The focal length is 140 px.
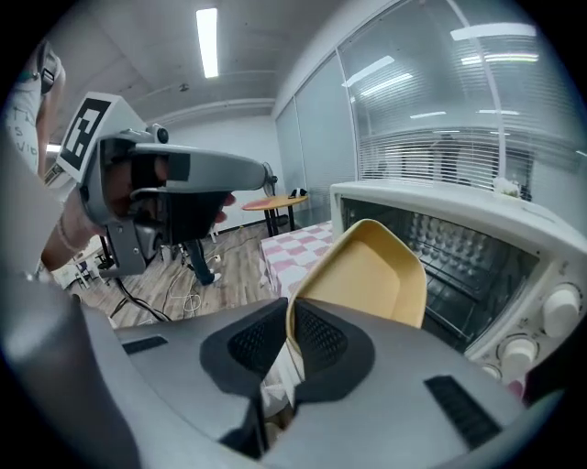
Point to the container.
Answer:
[371, 274]

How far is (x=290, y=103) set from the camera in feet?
5.944

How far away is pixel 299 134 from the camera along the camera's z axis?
6.183 feet

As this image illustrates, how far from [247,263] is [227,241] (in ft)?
3.446

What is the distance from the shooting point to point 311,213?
2.303 m

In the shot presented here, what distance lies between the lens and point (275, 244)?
26.01 inches

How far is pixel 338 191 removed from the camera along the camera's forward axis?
0.274 metres

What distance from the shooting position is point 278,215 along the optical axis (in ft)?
10.706

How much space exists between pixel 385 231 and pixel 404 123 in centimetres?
106.8

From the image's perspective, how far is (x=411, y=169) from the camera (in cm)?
71.5

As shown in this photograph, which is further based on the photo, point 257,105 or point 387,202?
point 257,105

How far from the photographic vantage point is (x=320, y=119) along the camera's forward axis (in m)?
1.359

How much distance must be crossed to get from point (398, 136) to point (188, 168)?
1.194 meters

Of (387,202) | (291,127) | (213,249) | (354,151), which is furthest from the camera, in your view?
(213,249)

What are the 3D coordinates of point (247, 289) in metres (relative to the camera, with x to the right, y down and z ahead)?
(-0.491, 0.612, 1.357)

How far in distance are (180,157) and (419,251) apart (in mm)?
529

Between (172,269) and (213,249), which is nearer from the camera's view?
(172,269)

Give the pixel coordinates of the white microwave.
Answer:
(459,247)

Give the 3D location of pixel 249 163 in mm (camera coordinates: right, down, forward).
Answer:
(-35, -54, 99)
